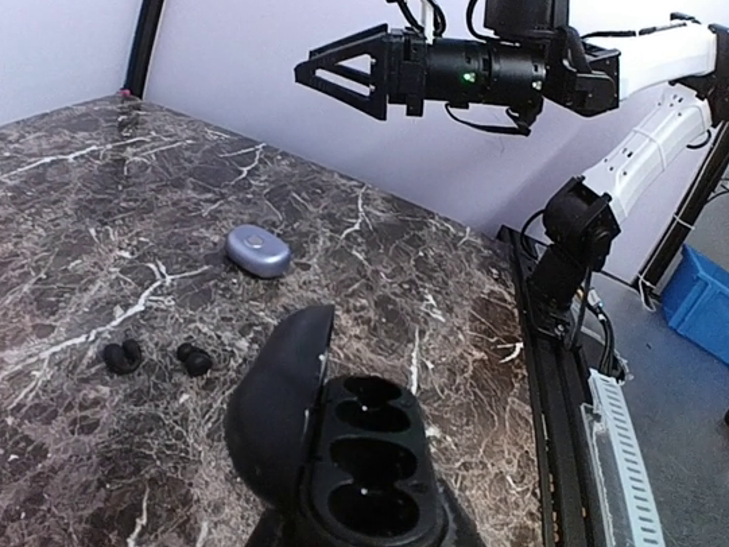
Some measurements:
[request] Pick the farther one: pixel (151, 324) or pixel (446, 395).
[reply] Pixel (446, 395)
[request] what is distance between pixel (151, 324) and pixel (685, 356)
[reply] 71.1 centimetres
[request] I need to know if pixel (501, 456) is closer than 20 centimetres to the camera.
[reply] No
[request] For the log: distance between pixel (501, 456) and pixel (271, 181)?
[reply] 43.0 centimetres
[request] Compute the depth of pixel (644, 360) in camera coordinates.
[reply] 52.7 centimetres
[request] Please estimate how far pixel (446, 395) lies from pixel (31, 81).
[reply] 67.9 centimetres
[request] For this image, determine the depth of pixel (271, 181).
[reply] 58.3 centimetres
